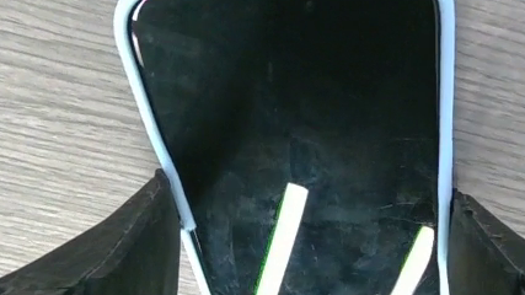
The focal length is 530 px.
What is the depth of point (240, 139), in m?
0.141
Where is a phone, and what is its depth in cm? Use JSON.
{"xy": [288, 46], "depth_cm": 12.8}
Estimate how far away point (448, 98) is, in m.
0.135
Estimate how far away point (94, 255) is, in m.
0.097
